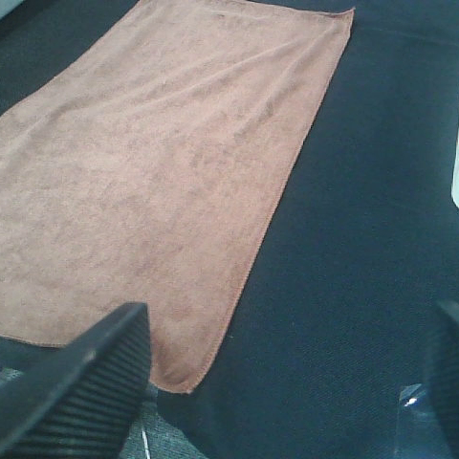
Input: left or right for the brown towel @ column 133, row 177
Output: left
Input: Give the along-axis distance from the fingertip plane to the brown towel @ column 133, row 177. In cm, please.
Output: 37.0
